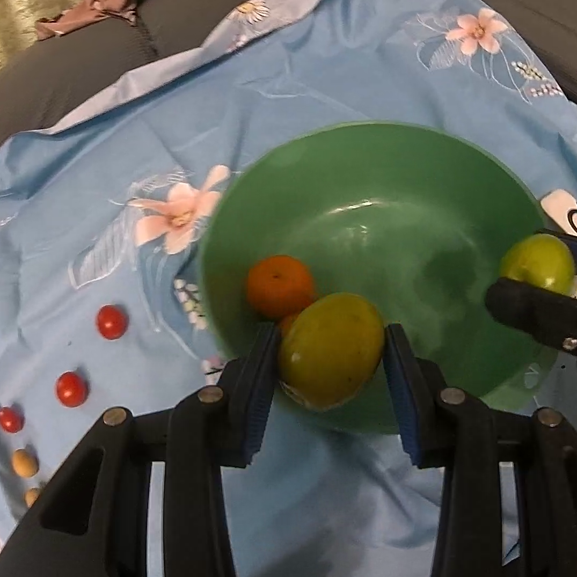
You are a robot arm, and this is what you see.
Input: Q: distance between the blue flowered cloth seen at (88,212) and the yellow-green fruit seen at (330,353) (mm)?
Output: 355mm
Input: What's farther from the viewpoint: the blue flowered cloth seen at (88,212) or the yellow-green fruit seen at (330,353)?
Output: The blue flowered cloth
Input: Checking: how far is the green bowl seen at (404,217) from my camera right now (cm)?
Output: 26.3cm
